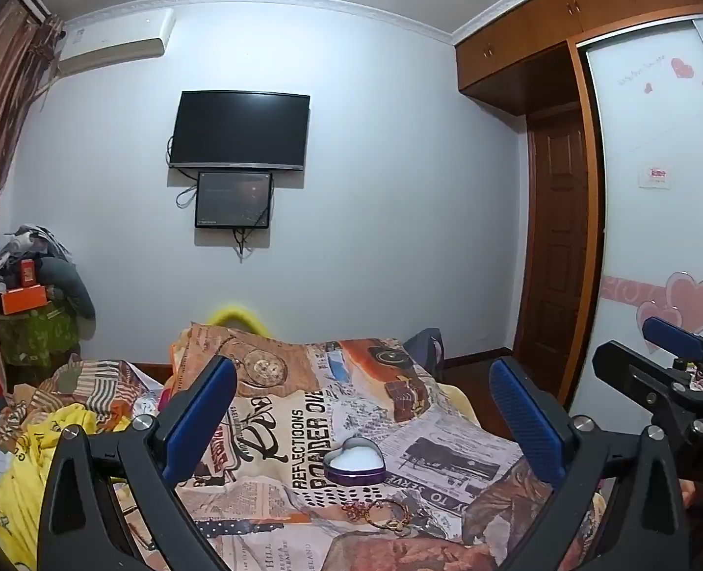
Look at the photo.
What is the range offset of the newspaper-print cloth at (284, 423) behind the purple heart-shaped tin at (355, 462) (feet)? Tell me briefly.
Answer:
0.3 feet, approximately.
What is the range offset of point (168, 217) behind point (388, 375) (feet)? Tell me briefly.
Answer:
1.5 feet, approximately.
What is the range offset of point (178, 170) behind point (366, 400) (feet)? Tell me briefly.
Answer:
2.1 feet, approximately.
What is the range offset of point (415, 29) behind the television at (240, 131) (feet)? Tell me briefly.
Answer:
0.7 feet, approximately.
